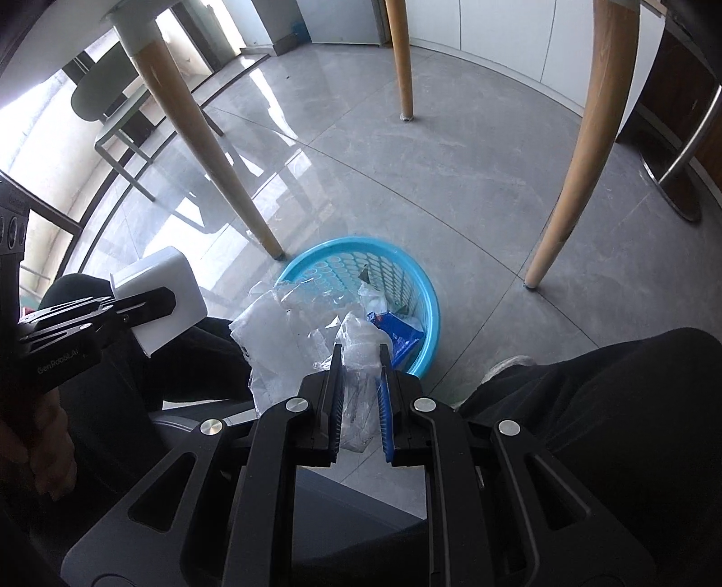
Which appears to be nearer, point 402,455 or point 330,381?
point 402,455

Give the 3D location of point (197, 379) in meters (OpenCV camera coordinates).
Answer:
(-0.249, 0.144, 0.359)

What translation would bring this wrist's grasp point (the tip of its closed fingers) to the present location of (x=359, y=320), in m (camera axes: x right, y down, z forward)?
(-0.001, -0.020, 0.005)

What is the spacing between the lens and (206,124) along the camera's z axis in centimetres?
31.7

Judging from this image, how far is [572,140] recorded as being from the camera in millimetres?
692

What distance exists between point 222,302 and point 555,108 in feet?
4.730

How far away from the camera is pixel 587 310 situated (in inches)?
21.38

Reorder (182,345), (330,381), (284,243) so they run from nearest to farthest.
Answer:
(330,381), (182,345), (284,243)

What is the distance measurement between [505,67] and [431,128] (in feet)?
1.884

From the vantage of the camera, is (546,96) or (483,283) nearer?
(483,283)

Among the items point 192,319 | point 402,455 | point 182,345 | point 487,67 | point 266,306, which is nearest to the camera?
point 402,455

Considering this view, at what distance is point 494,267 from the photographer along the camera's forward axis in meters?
0.635

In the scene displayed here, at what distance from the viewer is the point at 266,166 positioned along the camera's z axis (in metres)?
0.897

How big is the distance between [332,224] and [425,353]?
50.0 centimetres

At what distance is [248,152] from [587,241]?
47.92 inches

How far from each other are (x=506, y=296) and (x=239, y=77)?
1850 millimetres

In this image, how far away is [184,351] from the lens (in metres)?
0.340

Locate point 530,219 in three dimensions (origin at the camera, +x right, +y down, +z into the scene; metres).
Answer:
(0.471, -0.183, 0.649)

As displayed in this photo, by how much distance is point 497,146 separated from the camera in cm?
73.8

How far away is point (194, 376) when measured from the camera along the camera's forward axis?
35.4 cm

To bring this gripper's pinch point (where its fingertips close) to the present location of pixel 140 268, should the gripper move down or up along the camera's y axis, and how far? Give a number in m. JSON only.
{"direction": "up", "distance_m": 0.047}

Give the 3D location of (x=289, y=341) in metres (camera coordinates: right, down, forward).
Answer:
(-0.035, 0.028, 0.135)

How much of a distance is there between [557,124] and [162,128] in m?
2.207

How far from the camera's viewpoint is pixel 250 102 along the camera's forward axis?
3.593ft

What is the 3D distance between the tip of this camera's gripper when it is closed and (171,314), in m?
0.132

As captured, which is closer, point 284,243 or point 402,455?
point 402,455

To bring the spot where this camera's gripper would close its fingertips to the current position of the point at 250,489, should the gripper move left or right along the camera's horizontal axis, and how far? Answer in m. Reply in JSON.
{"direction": "left", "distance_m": 0.025}
